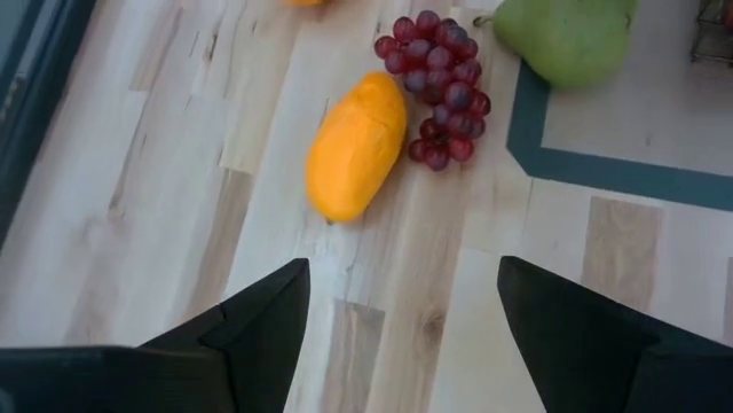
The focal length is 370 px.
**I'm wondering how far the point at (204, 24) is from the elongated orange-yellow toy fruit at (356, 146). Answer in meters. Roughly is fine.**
0.22m or so.

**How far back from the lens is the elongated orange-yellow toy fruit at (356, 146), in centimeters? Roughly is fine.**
It's roughly 26cm from the lens.

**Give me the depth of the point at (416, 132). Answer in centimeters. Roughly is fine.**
That's 30cm.

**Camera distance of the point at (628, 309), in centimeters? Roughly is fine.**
The camera is 7cm from the point at (628, 309).

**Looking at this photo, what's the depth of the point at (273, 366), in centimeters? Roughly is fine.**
Around 8cm.

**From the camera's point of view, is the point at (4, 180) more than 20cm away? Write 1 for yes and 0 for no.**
1

